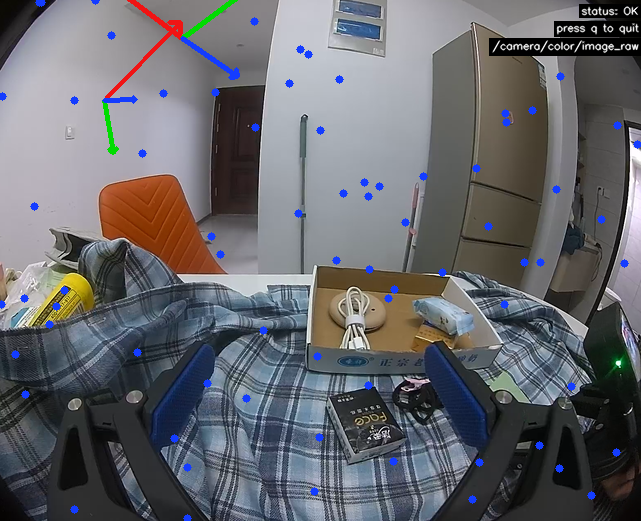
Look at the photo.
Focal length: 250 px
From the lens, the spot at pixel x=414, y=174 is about fifty-three inches away.
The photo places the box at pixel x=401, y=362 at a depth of nine inches.
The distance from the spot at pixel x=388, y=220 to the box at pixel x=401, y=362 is fifty-one inches.
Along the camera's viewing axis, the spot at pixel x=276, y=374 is ten inches out.
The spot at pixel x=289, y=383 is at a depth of nine inches.
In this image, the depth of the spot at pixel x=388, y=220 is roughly fifty-seven inches.
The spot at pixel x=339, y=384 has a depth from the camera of nine inches.
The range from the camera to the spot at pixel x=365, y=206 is fifty-five inches.
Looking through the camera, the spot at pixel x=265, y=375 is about ten inches away.
